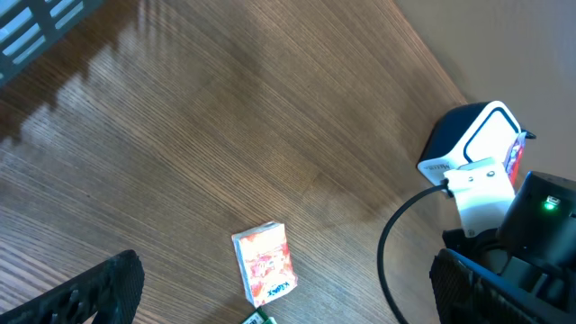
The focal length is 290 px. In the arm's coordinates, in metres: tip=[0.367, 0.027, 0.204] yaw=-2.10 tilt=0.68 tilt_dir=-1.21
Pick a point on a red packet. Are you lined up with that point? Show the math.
Red packet: pixel (261, 244)
Where the gripper would land if lowered straight down: (188, 207)
Error right in the picture: about 0.067 m
Error up in the picture: about -0.036 m
Picture right, in the arm's axes = (cos(yaw), sin(yaw)) = (cos(-2.10), sin(-2.10)) = (-0.505, -0.863)
Picture up, in the arm's axes = (-sin(yaw), cos(yaw)) = (0.863, -0.505)
Move = error right * picture right + error up * picture up = 0.067 * (-0.505, -0.863) + (-0.036) * (0.863, -0.505) = (-0.065, -0.040) m
Target = tip + move = (0.367, 0.027) + (-0.065, -0.040) = (0.302, -0.013) m
Length of the move = sqrt((-0.065)^2 + (-0.040)^2) = 0.076 m
Lined up (within 0.02 m)? 0.076 >= 0.02, so no
